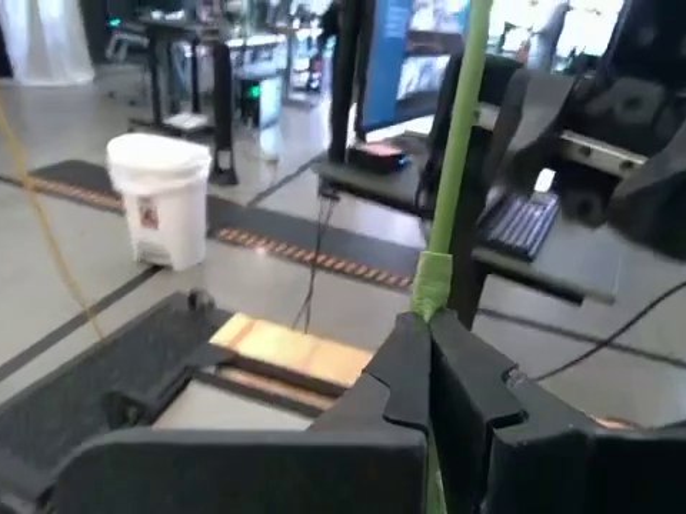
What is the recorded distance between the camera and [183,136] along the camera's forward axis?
13.530 ft

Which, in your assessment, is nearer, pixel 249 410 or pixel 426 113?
pixel 249 410

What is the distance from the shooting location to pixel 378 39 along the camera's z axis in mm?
952

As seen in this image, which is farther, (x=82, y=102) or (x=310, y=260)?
(x=82, y=102)

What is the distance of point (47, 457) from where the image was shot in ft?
2.905

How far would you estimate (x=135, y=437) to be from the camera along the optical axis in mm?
37

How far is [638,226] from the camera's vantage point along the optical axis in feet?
0.534

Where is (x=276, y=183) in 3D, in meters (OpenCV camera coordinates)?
(-0.507, -0.571, 3.670)

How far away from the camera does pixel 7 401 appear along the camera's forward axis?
3.242ft

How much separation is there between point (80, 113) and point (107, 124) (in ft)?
1.437

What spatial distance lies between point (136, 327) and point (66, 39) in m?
5.217

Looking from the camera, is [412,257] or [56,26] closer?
[412,257]

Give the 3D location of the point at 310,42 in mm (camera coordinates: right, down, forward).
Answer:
(-361, -2496, 5433)

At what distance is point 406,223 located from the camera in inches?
129.83

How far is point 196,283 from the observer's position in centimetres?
239.4

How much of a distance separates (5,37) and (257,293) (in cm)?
439.8

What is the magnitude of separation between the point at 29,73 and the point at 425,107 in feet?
17.490
